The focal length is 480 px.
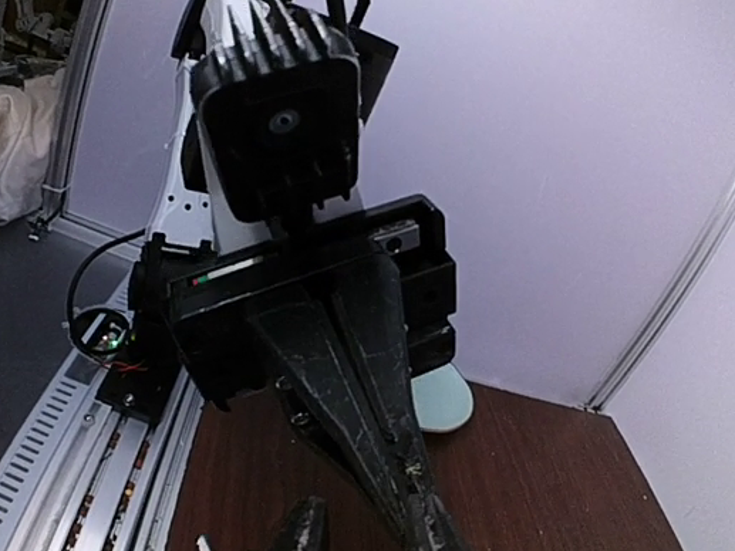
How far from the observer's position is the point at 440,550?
2.79 inches

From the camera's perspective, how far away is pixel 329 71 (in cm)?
9.0

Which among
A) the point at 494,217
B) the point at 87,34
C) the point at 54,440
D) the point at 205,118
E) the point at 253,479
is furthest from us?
the point at 494,217

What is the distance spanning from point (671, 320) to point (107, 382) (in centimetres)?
88.1

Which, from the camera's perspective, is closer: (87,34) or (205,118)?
(205,118)

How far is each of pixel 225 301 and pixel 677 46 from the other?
0.745 meters

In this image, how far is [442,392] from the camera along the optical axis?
2.134 feet

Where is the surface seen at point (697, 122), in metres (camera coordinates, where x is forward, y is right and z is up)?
(0.620, 0.529, 0.238)

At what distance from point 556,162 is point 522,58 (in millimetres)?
160

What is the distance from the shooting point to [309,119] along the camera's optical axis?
10.0cm

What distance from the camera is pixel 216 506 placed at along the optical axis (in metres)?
0.383

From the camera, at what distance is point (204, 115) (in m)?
0.088

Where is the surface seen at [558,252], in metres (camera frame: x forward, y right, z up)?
(0.719, 0.300, 0.035)

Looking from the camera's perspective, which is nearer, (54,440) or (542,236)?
(54,440)

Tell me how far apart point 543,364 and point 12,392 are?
31.50 inches

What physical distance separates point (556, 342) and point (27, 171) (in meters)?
0.876

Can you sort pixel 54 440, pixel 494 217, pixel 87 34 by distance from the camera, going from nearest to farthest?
pixel 54 440
pixel 87 34
pixel 494 217

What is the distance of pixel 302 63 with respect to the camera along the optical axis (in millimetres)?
86

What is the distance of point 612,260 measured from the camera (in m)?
0.732

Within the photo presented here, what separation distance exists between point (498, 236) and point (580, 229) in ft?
0.455

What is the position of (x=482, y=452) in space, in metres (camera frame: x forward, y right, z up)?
(0.594, 0.151, -0.233)

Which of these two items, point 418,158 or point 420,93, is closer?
point 420,93

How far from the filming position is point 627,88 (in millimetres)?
596
